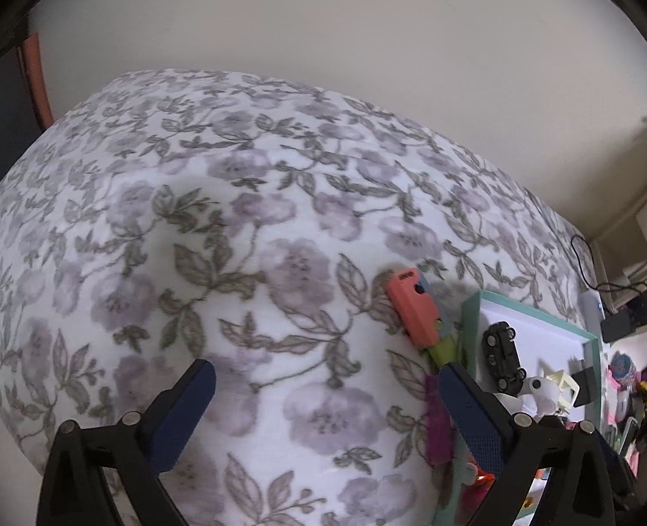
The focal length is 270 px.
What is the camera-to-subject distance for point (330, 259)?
0.794 ft

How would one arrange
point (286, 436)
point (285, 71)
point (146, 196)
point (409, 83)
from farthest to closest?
1. point (285, 71)
2. point (409, 83)
3. point (146, 196)
4. point (286, 436)

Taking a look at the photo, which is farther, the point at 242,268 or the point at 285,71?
the point at 285,71

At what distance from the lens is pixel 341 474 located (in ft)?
0.498

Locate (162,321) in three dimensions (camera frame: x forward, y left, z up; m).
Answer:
(0.184, 0.130, -0.045)

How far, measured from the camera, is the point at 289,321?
20.7 cm

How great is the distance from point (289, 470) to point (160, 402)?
13.3 centimetres

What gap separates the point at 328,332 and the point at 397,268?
0.309 feet

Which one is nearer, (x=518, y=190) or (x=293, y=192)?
(x=293, y=192)

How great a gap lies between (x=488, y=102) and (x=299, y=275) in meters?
0.446

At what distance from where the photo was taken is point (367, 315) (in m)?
0.221

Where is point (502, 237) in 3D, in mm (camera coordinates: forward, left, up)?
(310, -247, 39)

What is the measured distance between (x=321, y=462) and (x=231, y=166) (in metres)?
0.298

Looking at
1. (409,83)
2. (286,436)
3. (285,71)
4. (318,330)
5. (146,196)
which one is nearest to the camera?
(286,436)

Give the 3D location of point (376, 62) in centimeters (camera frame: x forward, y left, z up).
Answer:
(36.7, -9.1, 35.4)

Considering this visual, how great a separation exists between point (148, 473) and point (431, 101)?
1.767 ft

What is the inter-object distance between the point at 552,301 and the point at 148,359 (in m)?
0.479

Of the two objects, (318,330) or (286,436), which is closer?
(286,436)

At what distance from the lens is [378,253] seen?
255mm

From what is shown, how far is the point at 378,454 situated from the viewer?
164 mm

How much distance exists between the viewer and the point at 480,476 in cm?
13.5

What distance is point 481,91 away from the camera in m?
0.337

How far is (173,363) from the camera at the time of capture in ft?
0.559
